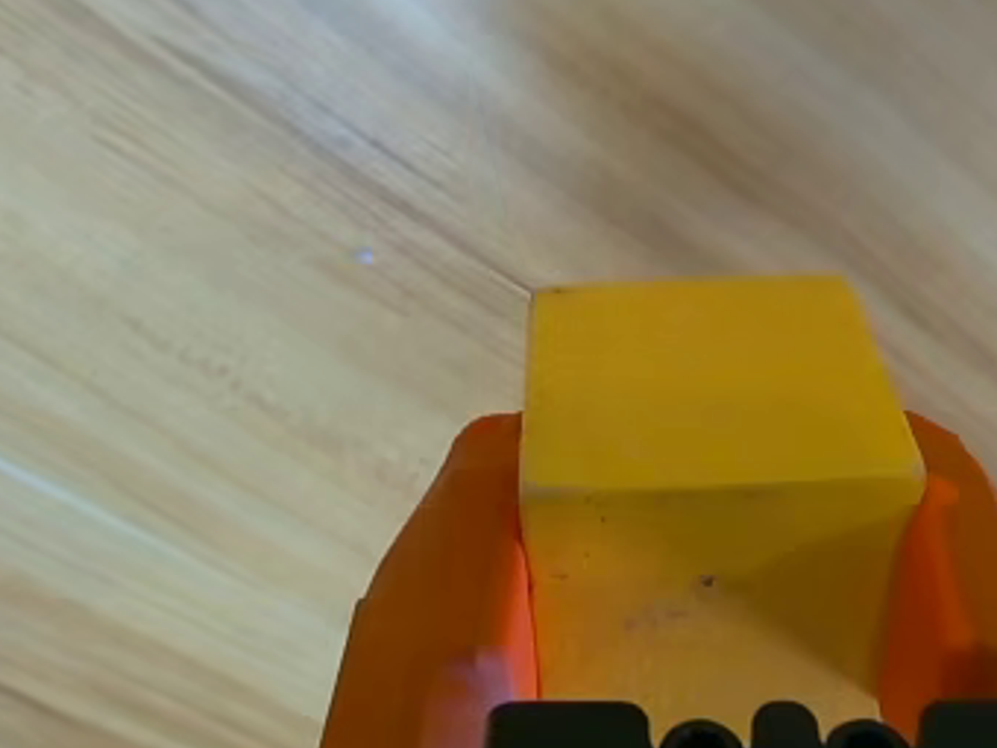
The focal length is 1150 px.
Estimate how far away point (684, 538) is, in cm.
12.2
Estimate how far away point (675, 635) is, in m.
0.130
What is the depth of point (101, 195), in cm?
20.1
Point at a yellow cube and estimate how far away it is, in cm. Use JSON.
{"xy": [722, 459], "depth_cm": 12.1}
